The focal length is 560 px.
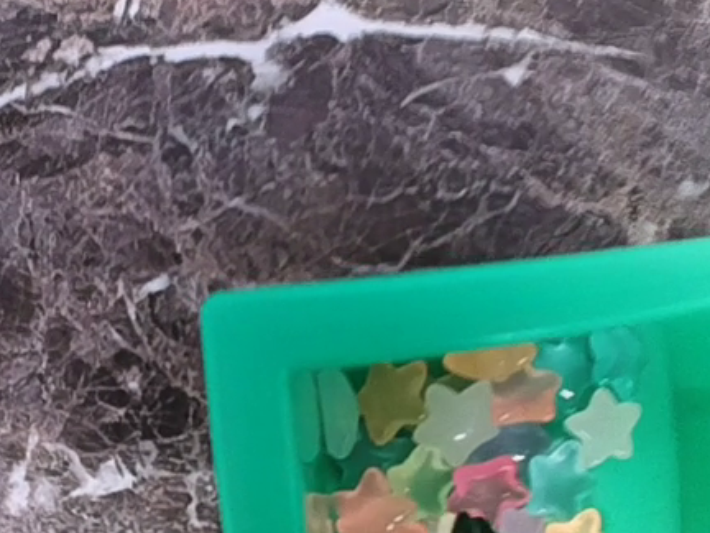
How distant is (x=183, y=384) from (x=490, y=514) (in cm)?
8.6

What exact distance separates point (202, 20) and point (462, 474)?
15.1 centimetres

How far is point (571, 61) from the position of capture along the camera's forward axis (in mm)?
163

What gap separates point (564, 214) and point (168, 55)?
12.8cm

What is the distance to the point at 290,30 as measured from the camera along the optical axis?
16.1cm

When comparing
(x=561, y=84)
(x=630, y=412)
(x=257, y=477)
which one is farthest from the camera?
(x=561, y=84)

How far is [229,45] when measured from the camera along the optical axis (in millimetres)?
160

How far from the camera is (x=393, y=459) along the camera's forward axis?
0.129 m

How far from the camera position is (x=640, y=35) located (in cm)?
16.6

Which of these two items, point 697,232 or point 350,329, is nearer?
point 350,329

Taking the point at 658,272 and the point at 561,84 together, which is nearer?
the point at 658,272

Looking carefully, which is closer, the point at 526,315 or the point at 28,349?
the point at 526,315

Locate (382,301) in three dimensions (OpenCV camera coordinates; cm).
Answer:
(0.3, 0.4, 6.9)

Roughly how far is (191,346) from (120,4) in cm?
11.4

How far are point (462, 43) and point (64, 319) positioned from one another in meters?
0.143

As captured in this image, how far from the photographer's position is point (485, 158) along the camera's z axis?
0.156 m

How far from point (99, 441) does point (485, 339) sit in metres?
0.118

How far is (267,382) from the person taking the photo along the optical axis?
0.067 metres

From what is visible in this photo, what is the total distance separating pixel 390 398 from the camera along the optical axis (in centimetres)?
13.1

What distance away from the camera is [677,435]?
136mm

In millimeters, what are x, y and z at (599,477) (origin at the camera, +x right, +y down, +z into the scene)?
(64, 56, 133)

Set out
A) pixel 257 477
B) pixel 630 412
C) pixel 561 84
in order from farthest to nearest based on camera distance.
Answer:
pixel 561 84 > pixel 630 412 > pixel 257 477

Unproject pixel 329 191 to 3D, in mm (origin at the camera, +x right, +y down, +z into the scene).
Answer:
(-7, -20, 153)
